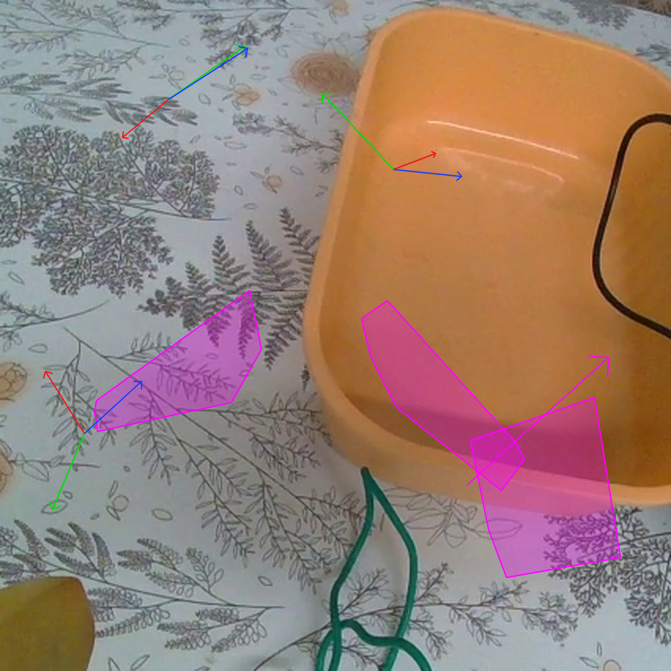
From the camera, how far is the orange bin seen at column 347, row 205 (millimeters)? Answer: 241 mm.
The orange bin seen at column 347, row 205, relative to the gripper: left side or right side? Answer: I'd say left.
